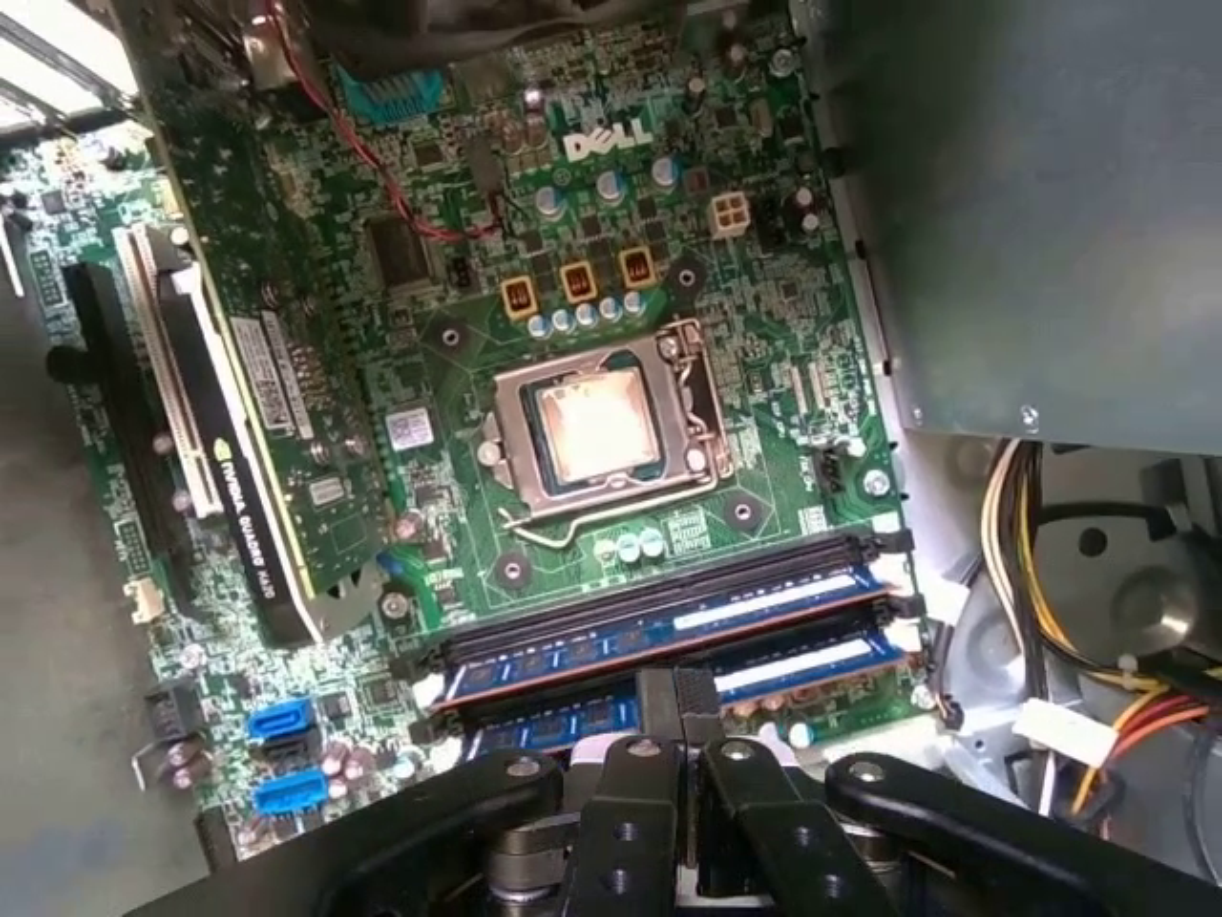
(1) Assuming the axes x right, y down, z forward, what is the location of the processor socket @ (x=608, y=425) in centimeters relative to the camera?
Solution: [-0.1, -1.3, 23.1]
